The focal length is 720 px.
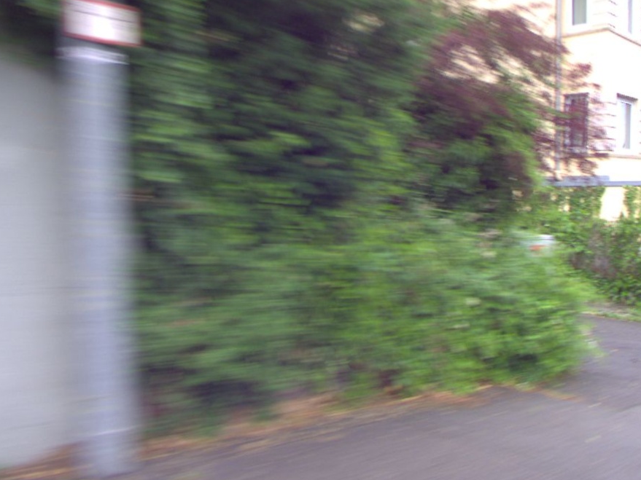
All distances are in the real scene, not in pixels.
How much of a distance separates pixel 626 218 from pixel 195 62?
12.5 metres

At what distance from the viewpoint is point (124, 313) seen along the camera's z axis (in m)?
3.75

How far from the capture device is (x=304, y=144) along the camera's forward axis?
5.05 metres

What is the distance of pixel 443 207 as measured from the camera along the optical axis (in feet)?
27.2

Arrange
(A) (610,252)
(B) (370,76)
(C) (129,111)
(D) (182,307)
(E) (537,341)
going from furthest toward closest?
(A) (610,252) > (E) (537,341) > (B) (370,76) > (D) (182,307) > (C) (129,111)

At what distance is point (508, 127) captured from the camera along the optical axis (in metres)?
8.18

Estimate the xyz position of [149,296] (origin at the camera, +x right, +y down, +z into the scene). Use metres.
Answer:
(-1.04, 0.32, 4.33)

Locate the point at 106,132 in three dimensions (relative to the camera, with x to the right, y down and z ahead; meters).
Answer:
(-1.10, -0.53, 3.65)

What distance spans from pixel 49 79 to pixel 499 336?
4557 mm

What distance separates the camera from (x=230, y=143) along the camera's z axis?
15.3 feet

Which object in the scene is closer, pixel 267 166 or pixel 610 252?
pixel 267 166

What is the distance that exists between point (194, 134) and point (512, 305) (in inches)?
146

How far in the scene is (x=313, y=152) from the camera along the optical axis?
16.4 feet

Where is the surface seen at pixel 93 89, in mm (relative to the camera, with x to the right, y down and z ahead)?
(-1143, -725, 3565)

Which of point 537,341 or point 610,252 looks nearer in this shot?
point 537,341

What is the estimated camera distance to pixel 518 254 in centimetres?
706

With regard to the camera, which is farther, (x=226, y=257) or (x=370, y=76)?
(x=370, y=76)

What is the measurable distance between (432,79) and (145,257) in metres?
4.82

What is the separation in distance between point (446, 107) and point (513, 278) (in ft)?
7.05

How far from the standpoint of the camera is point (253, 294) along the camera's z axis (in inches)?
175

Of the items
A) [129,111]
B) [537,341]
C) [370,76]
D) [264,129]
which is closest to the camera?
[129,111]

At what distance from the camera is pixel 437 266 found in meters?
6.66

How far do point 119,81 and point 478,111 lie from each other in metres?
4.82
